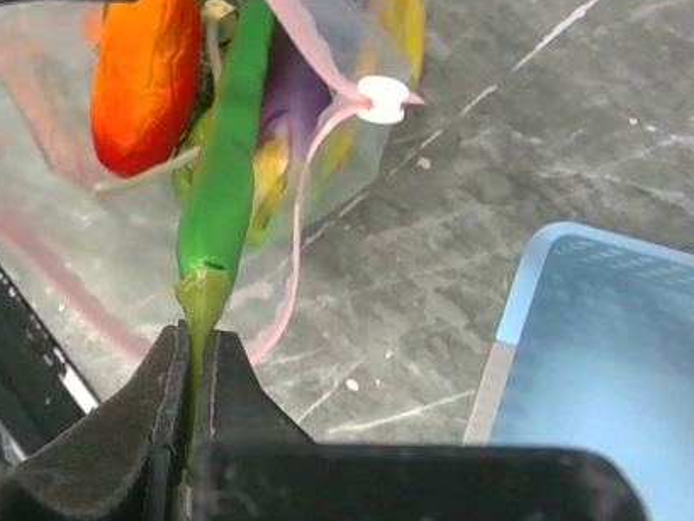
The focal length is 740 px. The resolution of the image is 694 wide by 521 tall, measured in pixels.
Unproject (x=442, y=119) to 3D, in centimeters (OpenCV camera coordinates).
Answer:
(5.6, -8.6, 46.4)

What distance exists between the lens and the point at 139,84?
0.312 meters

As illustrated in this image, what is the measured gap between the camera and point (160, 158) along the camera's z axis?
341mm

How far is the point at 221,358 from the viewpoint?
120 mm

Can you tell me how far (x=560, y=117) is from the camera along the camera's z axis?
46.2 centimetres

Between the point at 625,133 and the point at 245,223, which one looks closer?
the point at 245,223

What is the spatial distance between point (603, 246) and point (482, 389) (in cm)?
9.3

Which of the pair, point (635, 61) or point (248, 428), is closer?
point (248, 428)

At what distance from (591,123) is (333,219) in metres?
0.162

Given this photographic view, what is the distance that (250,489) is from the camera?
3.2 centimetres

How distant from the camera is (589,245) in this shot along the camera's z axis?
1.278 ft

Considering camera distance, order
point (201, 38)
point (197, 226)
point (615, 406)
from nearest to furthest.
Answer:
1. point (197, 226)
2. point (201, 38)
3. point (615, 406)

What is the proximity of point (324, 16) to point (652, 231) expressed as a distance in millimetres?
304

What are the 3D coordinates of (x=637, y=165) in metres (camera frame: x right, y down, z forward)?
(0.167, -0.056, 0.459)

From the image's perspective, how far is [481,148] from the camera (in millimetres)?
462

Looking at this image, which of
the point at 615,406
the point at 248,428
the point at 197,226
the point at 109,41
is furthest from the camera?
the point at 615,406

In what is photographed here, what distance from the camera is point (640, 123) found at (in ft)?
1.510

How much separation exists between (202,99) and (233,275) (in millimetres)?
218

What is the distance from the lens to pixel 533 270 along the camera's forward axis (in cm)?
37.4

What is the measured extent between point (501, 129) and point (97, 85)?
0.250m

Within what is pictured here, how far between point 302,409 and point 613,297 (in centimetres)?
19.3

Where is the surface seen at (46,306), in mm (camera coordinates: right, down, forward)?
(-200, 31, 468)
